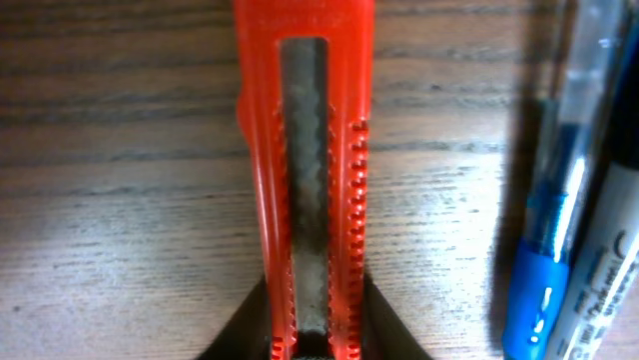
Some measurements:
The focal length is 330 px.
the spot at pixel (x=277, y=280) distance from lens = 8.2 cm
the knife at (x=311, y=150) distance from lens = 7.4 cm
the grey marker at (x=610, y=270) distance from lens = 7.8 cm
the blue pen at (x=544, y=261) distance from lens = 7.9 cm
